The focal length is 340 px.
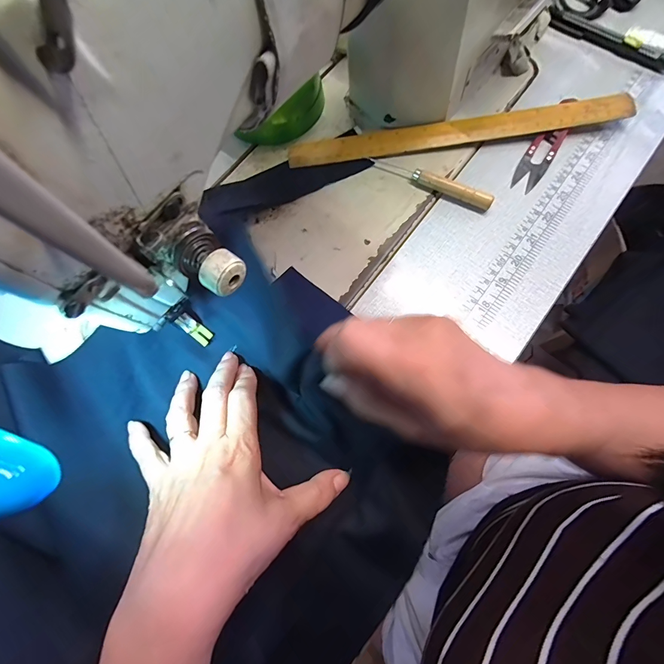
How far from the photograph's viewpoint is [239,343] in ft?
0.903

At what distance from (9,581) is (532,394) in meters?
0.335

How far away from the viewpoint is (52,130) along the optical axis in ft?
0.315

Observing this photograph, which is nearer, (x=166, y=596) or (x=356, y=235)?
(x=166, y=596)

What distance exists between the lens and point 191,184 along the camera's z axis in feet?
0.476

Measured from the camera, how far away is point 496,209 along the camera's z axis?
11.57 inches

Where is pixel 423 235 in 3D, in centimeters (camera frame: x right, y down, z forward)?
(7.8, -8.3, 29.2)

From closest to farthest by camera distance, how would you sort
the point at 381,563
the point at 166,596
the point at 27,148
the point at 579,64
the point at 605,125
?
1. the point at 27,148
2. the point at 166,596
3. the point at 381,563
4. the point at 605,125
5. the point at 579,64

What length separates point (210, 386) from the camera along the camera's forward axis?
233 millimetres

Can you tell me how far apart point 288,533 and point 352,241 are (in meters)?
0.223

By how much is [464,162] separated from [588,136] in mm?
113

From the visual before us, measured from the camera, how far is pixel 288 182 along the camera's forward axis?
316mm

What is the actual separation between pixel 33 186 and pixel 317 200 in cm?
25.2

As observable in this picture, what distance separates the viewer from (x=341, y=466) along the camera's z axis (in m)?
0.240

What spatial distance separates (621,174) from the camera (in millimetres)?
296

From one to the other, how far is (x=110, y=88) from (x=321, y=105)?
285mm

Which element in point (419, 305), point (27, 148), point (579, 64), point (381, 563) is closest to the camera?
point (27, 148)

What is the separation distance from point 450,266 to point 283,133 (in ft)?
0.666

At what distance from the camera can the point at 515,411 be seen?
171mm

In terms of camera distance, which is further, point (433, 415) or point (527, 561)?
point (527, 561)

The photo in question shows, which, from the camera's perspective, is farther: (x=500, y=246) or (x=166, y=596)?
(x=500, y=246)

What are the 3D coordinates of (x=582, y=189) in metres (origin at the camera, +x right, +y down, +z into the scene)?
(0.217, -0.123, 0.293)

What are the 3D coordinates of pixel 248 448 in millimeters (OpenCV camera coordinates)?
(-52, 72, 210)
